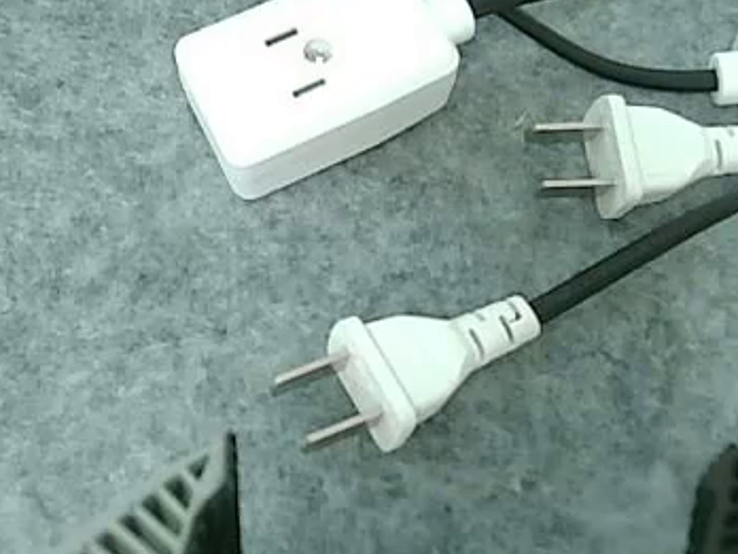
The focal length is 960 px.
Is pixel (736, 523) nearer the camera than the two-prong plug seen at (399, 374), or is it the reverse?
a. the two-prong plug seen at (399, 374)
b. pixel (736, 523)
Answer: b
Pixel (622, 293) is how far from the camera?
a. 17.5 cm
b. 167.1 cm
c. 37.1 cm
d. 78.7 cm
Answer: a
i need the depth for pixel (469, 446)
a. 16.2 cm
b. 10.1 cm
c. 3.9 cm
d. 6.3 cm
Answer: a
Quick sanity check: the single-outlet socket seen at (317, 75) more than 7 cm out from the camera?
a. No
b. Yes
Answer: b
